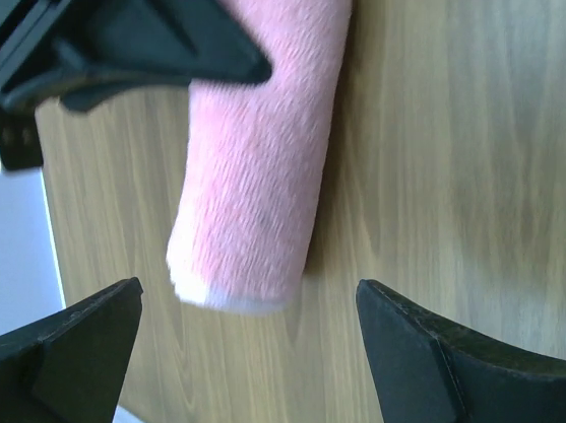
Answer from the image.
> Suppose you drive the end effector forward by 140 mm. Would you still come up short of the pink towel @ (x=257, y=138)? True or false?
False.
